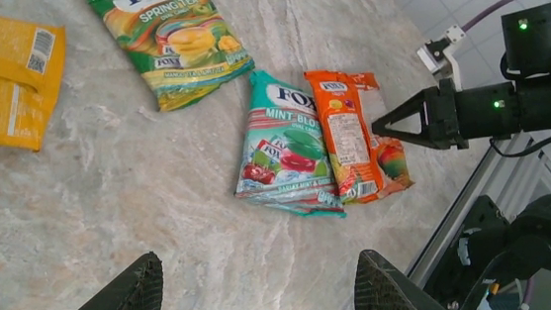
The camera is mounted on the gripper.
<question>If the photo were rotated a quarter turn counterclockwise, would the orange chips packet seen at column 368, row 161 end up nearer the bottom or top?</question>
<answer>top</answer>
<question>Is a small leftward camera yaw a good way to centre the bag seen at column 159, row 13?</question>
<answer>yes</answer>
